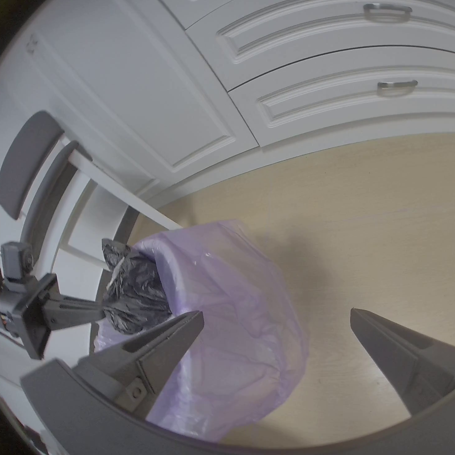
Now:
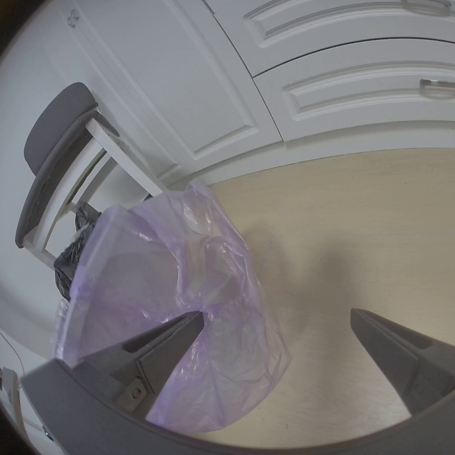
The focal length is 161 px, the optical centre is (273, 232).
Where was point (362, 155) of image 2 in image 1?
[330, 151]
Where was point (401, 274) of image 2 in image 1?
[374, 247]
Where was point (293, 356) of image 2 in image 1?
[308, 324]
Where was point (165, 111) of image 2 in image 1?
[138, 129]
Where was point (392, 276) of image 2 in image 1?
[368, 249]
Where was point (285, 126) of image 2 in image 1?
[260, 133]
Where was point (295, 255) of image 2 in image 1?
[290, 246]
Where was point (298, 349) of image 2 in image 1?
[311, 318]
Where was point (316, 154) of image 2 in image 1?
[289, 154]
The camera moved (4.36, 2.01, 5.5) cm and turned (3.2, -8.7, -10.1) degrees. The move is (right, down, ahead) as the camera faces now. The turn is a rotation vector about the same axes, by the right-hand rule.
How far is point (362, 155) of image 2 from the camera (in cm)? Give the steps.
Match in image 1: (330, 151)
Lens distortion: too large to triangulate
Depth by eye ≈ 36.2 cm
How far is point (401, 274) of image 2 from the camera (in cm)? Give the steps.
Match in image 1: (374, 247)
Lens distortion: too large to triangulate
Depth by eye ≈ 19.0 cm
